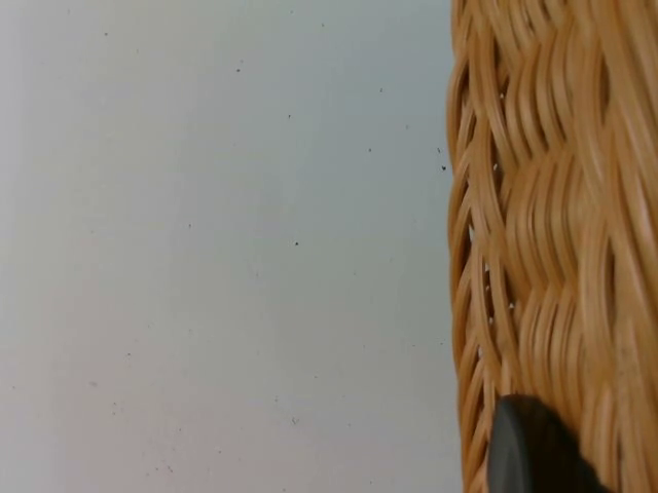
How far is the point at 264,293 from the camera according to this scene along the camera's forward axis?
0.296 metres

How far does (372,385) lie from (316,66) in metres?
0.169

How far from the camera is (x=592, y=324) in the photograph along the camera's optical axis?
0.290ft

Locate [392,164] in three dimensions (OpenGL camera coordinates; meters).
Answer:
(0.032, 0.050, -0.339)

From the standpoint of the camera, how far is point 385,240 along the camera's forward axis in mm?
326

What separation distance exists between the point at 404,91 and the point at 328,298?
0.424ft

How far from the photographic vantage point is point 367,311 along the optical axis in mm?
313

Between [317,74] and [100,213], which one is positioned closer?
[100,213]

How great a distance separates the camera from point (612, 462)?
8.5 cm

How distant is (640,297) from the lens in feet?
0.274

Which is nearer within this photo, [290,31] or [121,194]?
[121,194]

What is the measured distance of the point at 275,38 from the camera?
33.1 centimetres

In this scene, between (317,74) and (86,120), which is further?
(317,74)

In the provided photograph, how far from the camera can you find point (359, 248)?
12.57 inches

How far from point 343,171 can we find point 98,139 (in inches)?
4.68

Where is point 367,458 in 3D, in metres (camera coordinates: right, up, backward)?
(0.016, -0.094, -0.297)

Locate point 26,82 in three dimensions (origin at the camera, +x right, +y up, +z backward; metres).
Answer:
(-0.135, 0.077, -0.280)

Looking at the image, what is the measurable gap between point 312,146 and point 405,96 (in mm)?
68

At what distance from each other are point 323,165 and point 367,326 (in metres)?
0.085

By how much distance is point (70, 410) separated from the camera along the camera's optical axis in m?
0.256

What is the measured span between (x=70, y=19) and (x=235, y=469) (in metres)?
0.218
